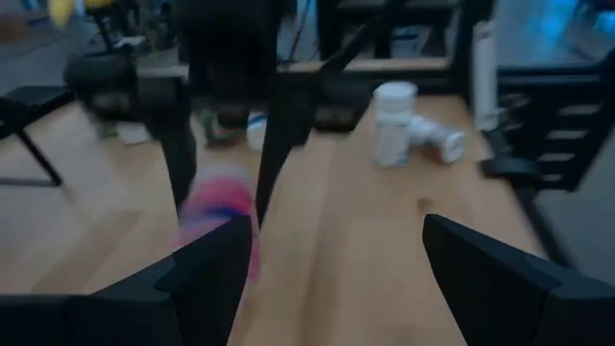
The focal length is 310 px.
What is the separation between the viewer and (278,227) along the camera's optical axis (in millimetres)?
298

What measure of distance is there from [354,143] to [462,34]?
22.3 cm

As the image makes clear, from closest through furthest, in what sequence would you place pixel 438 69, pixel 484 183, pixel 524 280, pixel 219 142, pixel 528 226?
pixel 524 280, pixel 528 226, pixel 484 183, pixel 219 142, pixel 438 69

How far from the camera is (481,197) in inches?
12.08

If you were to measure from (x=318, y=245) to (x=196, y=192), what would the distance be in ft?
0.431

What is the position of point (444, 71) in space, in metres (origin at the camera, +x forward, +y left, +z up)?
(0.504, -0.219, 0.170)

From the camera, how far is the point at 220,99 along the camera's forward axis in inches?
7.91

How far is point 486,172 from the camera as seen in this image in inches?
13.02

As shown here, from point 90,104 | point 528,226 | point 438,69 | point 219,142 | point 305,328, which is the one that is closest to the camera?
point 90,104

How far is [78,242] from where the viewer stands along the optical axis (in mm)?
302

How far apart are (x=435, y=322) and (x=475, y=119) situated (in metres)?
0.298

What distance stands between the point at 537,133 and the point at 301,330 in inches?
19.19

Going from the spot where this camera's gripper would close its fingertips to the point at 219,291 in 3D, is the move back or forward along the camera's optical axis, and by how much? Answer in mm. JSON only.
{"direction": "back", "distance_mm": 30}

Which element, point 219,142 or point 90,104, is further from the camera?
point 219,142

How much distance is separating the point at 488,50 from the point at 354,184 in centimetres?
26.9

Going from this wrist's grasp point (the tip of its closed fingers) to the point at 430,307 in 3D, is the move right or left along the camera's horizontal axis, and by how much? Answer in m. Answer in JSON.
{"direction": "right", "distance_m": 0.076}

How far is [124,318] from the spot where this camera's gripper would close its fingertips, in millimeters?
74

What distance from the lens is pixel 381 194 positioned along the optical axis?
1.059ft

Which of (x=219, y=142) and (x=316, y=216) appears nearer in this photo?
(x=316, y=216)

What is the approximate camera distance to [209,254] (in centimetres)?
7.5

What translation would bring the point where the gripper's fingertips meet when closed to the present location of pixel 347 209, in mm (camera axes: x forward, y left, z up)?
(200, -27, -14)

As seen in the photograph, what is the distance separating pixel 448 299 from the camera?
9.1cm

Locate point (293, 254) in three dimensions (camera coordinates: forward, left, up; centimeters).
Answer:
(27.1, 1.4, -6.8)

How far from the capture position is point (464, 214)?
29.1cm

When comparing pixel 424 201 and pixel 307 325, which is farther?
pixel 424 201

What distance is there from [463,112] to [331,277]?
0.329 meters

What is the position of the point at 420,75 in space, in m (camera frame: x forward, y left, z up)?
(0.516, -0.184, 0.167)
